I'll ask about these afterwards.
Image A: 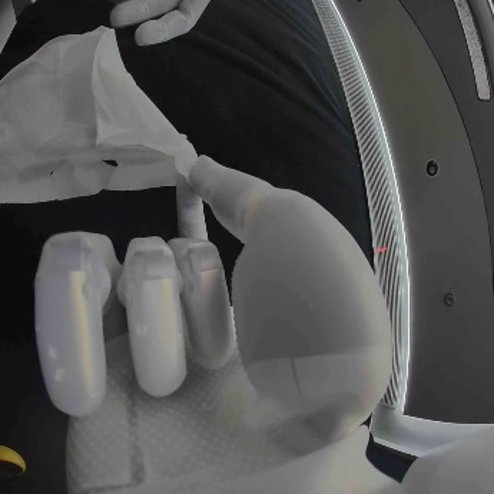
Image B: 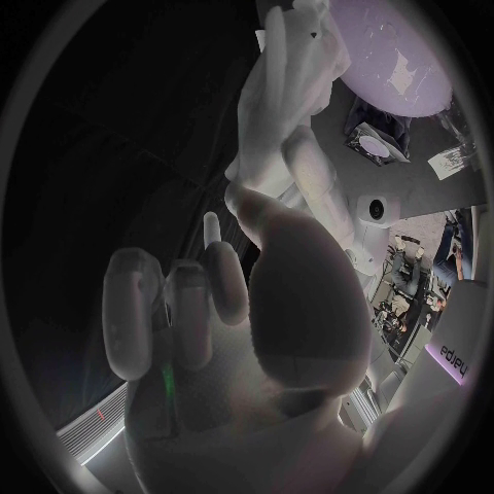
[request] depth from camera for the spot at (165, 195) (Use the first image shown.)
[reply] It's about 502 millimeters away.
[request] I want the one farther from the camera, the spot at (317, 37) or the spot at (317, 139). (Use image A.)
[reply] The spot at (317, 37) is more distant.
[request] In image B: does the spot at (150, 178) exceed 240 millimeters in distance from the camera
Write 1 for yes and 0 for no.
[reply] 1
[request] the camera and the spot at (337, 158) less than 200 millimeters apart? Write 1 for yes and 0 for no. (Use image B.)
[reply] 0
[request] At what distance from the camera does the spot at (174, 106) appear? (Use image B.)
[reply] That's 365 millimeters.
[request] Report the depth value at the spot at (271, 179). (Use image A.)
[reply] About 695 millimeters from the camera.
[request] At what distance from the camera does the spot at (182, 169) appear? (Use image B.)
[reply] Its depth is about 549 millimeters.
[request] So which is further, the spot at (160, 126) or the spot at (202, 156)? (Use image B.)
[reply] The spot at (202, 156) is the more distant one.
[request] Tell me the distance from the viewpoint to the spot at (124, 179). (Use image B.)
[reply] 334 millimeters from the camera.
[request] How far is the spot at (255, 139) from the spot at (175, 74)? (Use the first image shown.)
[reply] I'd say 346 millimeters.
